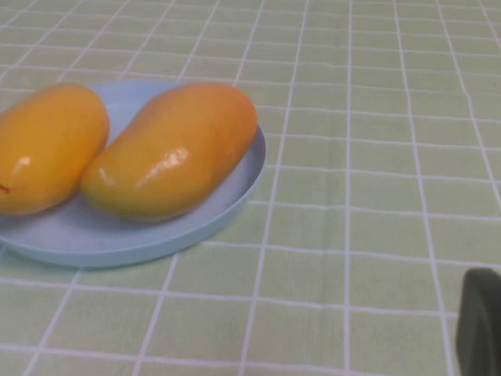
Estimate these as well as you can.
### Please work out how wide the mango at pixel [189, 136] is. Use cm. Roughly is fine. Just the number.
6

